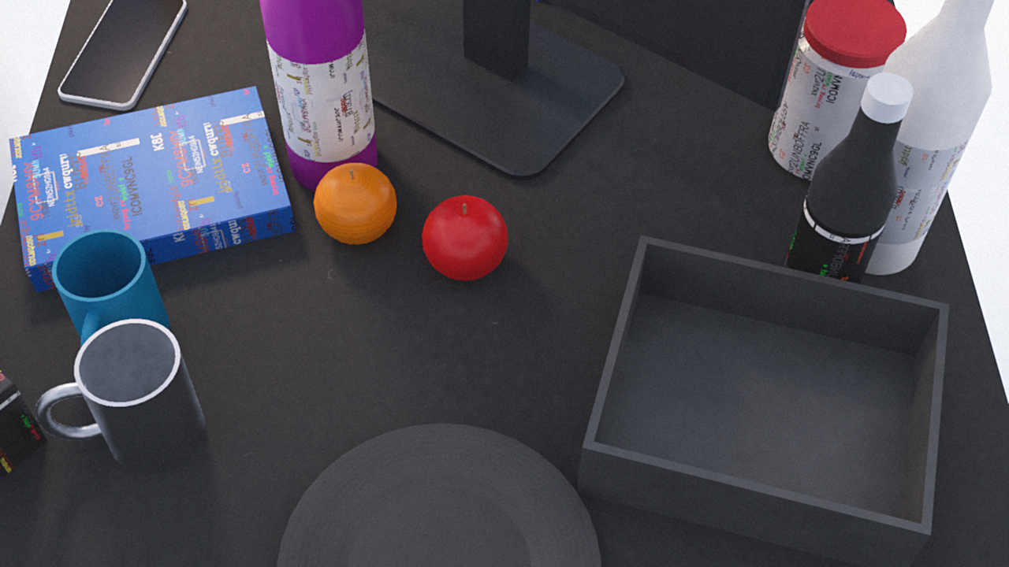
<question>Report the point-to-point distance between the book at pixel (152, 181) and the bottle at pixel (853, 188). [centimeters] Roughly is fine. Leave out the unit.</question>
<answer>56</answer>
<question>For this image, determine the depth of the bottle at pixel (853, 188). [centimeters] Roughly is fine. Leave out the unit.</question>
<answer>86</answer>
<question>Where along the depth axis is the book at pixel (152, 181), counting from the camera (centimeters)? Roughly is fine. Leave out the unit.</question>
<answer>102</answer>
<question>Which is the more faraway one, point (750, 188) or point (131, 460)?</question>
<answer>point (750, 188)</answer>
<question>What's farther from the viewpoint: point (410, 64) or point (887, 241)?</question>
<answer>point (410, 64)</answer>
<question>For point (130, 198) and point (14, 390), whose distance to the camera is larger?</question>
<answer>point (130, 198)</answer>
